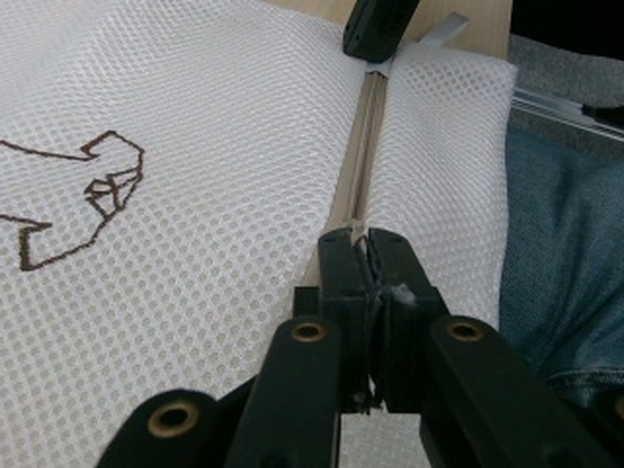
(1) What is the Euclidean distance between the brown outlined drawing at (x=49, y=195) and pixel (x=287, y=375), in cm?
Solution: approx. 14.9 cm
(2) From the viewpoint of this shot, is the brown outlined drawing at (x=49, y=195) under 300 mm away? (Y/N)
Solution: Y
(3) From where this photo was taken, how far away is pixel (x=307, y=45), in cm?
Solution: approx. 22.5 cm
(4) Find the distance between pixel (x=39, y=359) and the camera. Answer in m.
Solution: approx. 0.139 m
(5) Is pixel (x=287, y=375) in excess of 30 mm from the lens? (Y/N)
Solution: Y
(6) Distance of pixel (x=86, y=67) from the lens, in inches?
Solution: approx. 7.9 in
